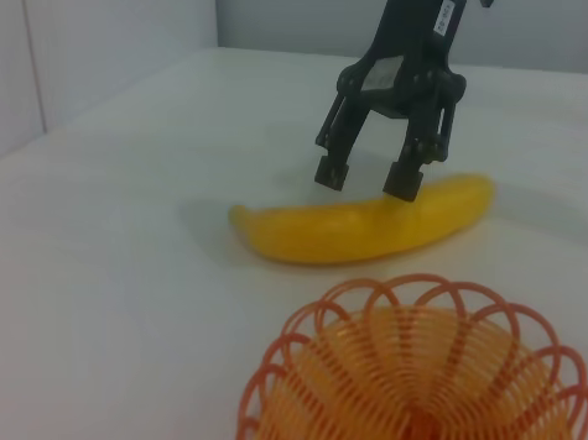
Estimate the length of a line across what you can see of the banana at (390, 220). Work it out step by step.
Physical size ~ 17.1 cm
Edge pixels: (247, 241), (489, 207)
Size in pixels = sqrt((489 - 247)**2 + (241 - 207)**2) = 244 px
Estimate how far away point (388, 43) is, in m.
0.464
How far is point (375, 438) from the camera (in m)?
0.313
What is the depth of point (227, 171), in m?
0.612
